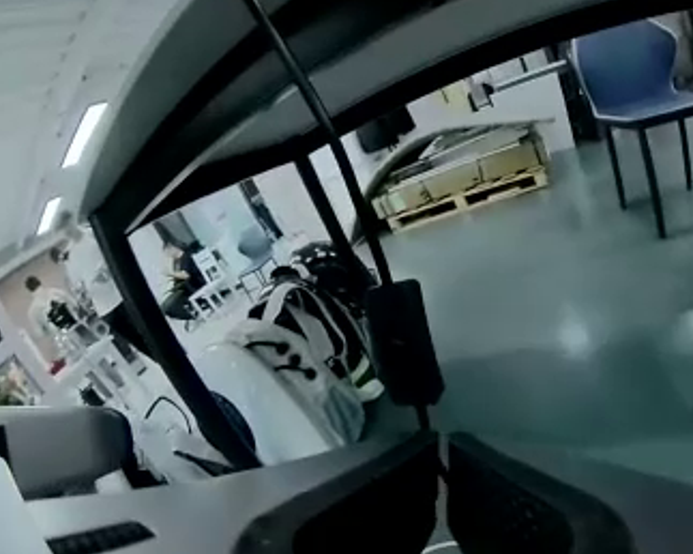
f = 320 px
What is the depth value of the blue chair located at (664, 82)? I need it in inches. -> 28.7 in
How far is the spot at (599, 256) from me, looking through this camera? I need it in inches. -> 34.4 in
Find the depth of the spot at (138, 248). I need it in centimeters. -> 488.2 cm
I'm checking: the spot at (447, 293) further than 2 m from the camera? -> no
